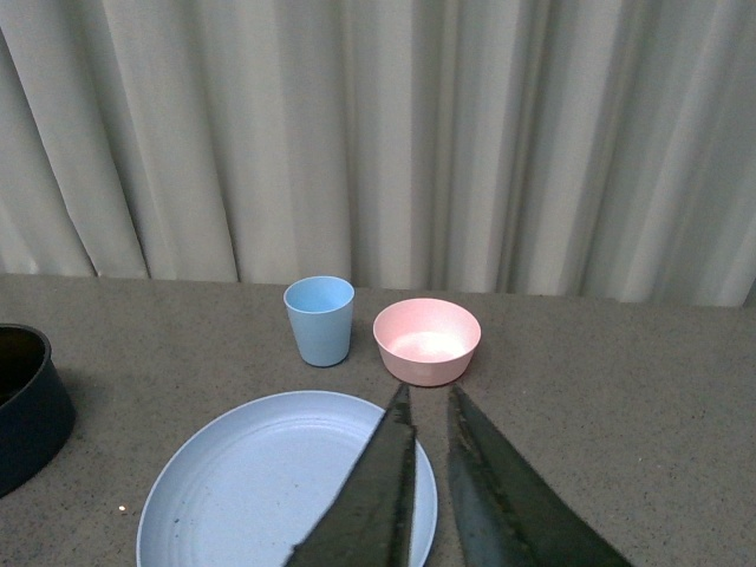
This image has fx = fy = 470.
(1) What's the planar correction from the current tool axis to the plate at (240, 495)? In cm, please. Digits only. Positive means right and down.
Solution: (-12.3, 27.2)
(2) Distance the end effector must still advance to draw level with the plate at (240, 495)? In cm, please. Digits only.
Solution: 17.3
